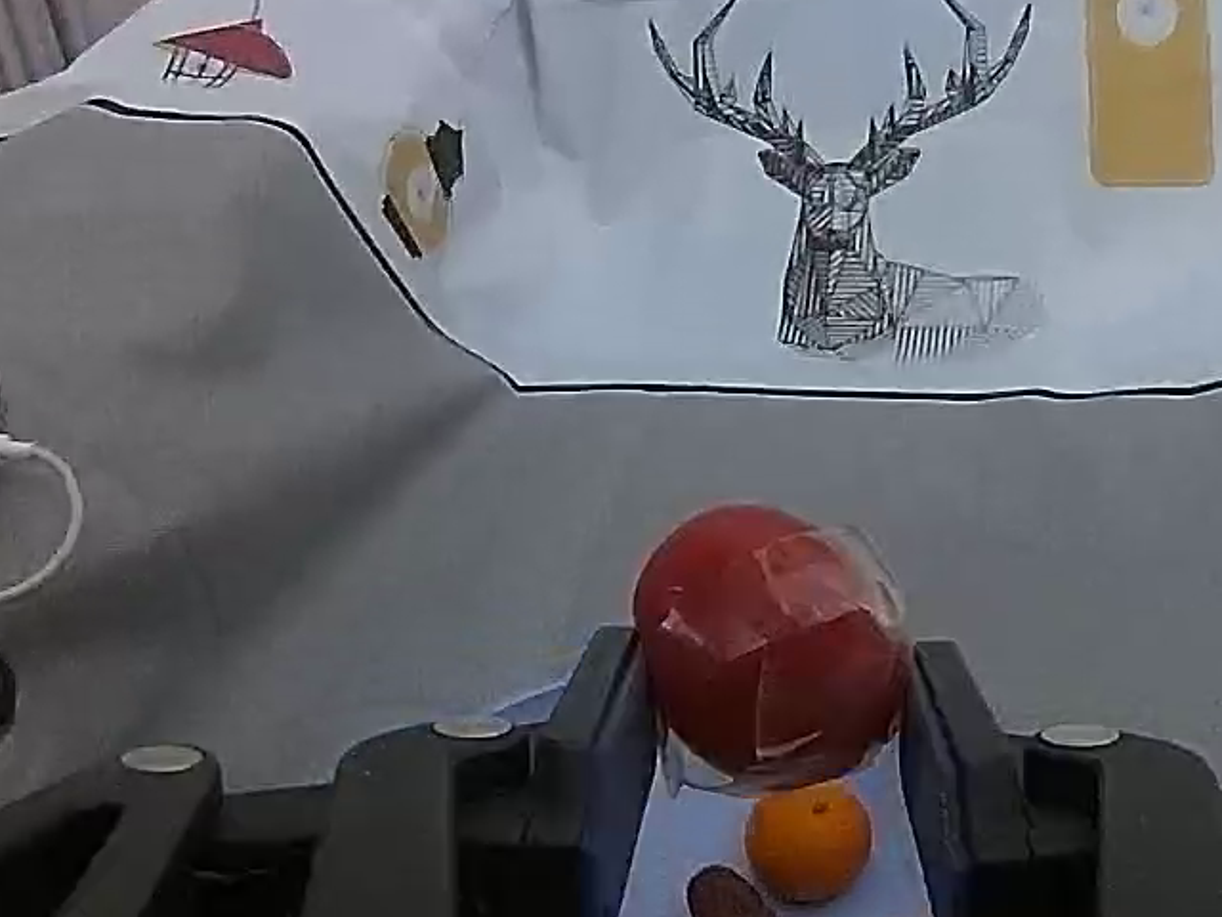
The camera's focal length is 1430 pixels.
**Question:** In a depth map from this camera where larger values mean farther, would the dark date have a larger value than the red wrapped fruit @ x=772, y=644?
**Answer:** yes

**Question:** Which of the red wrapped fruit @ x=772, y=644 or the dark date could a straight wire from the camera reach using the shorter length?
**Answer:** the red wrapped fruit

